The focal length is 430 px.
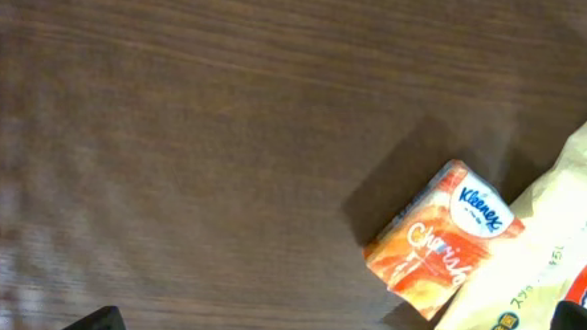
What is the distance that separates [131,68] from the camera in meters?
0.244

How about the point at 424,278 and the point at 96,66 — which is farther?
the point at 96,66

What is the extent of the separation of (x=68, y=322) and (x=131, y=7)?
0.621ft

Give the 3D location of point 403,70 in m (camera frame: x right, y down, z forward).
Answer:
(0.061, -0.052, 0.235)

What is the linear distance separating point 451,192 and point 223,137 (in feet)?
0.420

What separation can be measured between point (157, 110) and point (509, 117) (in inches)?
7.81

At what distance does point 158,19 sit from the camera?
0.782 feet

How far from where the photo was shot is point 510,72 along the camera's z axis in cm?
23.1

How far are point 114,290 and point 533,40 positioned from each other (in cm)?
28.3

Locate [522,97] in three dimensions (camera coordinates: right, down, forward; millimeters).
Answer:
(130, -39, 233)

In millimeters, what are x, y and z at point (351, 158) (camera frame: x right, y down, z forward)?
(34, -4, 245)

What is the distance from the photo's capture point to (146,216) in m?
0.258

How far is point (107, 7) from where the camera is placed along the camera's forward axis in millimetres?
239

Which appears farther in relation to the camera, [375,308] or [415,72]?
[375,308]

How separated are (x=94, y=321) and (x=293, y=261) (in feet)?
0.581

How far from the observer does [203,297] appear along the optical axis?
265 millimetres

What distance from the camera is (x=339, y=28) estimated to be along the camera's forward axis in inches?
9.17

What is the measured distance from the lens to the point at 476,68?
232 millimetres

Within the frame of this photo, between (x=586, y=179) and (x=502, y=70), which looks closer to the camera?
(x=586, y=179)

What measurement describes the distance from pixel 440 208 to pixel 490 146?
0.055 metres

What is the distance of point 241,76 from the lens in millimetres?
241
